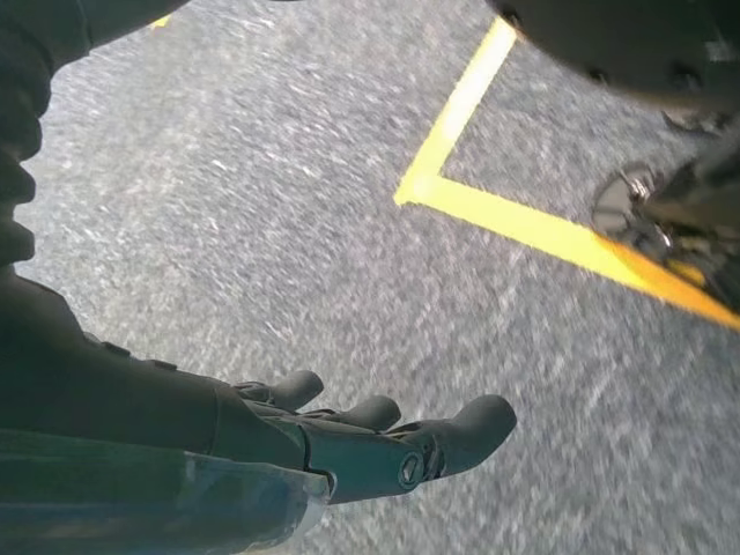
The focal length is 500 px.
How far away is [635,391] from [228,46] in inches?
41.81

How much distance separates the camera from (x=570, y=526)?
534 mm

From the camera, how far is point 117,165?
122.8 cm

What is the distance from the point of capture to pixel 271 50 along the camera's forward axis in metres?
1.04

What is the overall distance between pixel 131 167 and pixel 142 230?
0.20 metres

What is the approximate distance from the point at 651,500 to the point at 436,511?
24.5cm

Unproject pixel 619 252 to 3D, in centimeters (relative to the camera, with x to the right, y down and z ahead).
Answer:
(29.5, -2.9, 58.4)

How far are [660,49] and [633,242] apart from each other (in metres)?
0.50

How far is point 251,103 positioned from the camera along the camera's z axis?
1.03 metres

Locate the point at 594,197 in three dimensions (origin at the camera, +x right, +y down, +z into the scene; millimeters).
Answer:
(278, -99, 611)

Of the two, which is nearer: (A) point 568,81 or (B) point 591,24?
(B) point 591,24

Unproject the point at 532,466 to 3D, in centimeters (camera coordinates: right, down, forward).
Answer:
(18.8, 21.9, 57.0)

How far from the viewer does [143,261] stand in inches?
42.06

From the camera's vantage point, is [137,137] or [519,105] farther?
[137,137]

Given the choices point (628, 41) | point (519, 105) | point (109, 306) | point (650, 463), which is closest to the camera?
point (628, 41)

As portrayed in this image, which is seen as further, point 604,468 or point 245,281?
point 245,281

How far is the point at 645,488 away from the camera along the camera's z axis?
0.51 meters

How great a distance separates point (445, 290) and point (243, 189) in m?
0.48

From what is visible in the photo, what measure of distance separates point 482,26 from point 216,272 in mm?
626

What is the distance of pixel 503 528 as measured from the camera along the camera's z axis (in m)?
0.57

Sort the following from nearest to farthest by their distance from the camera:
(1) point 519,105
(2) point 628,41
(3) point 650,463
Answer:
(2) point 628,41
(3) point 650,463
(1) point 519,105

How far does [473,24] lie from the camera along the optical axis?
0.79 meters

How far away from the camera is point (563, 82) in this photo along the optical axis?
0.69 metres
